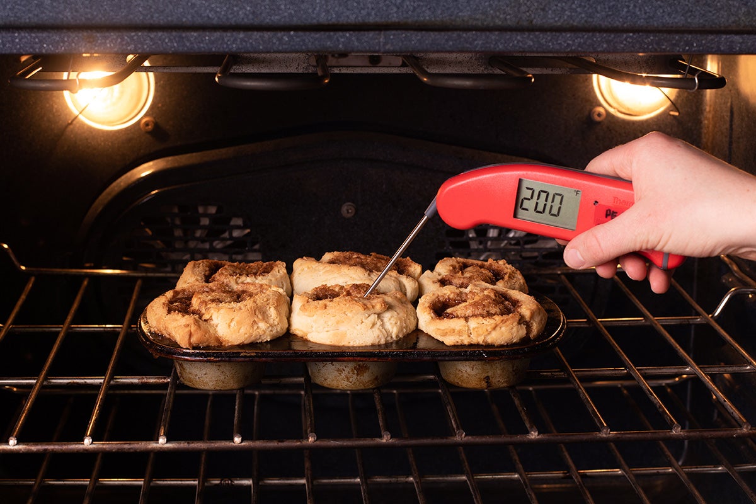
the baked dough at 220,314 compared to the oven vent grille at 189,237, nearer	The baked dough.
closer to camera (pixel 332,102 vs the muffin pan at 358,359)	The muffin pan at 358,359.
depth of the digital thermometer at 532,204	722 mm.
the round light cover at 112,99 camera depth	838 mm.
